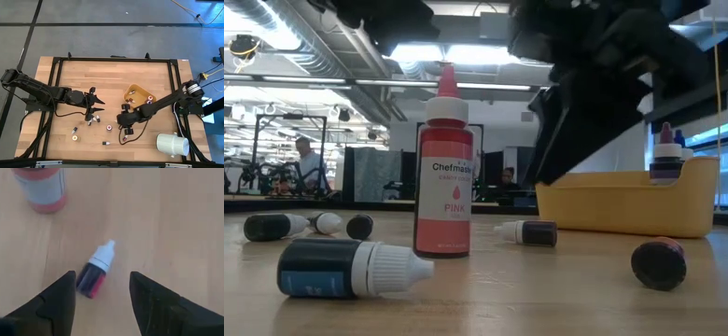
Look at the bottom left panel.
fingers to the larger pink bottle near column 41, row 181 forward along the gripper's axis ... 0.9 inches.
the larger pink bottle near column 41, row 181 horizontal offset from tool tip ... 1.4 inches left.
